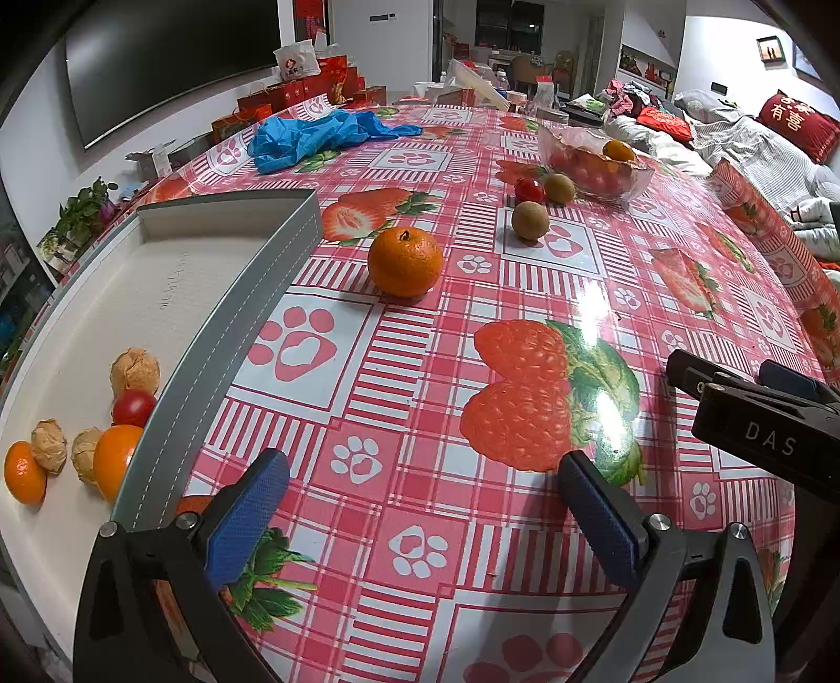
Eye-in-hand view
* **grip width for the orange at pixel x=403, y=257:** 4 cm.
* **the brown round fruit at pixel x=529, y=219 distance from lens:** 18 cm.
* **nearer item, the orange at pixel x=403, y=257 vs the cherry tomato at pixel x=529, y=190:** The orange.
